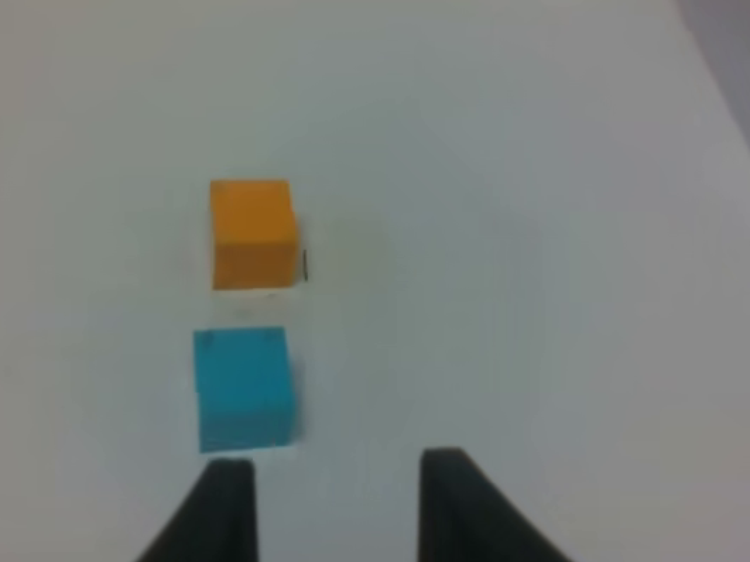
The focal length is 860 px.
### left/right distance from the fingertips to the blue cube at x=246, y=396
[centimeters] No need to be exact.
2 cm to the left

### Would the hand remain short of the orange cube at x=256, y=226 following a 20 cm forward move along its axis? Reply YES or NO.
YES

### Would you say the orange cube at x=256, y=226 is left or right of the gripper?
left

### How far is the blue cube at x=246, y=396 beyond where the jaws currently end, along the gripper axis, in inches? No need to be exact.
approx. 8 in

